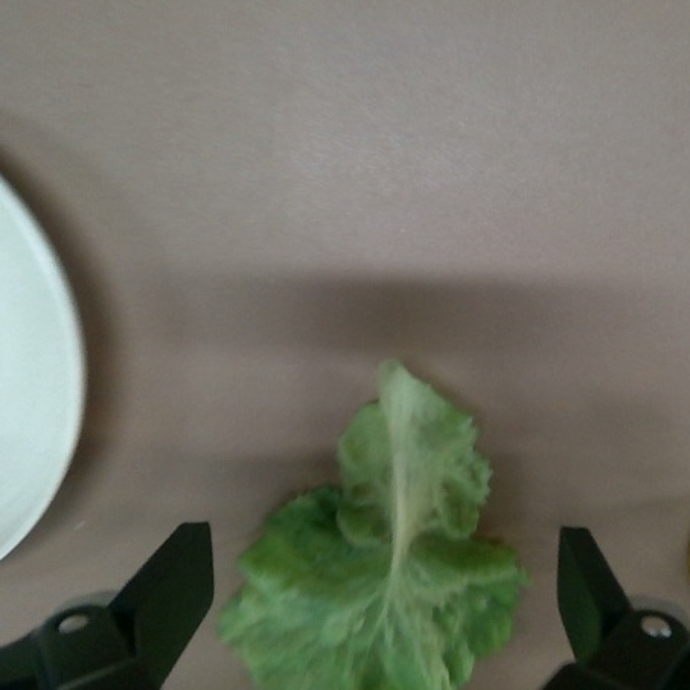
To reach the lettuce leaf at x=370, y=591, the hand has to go left.
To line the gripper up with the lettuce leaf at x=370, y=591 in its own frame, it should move 1cm to the left and 5cm down.
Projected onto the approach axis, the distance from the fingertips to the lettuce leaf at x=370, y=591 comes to 6cm.
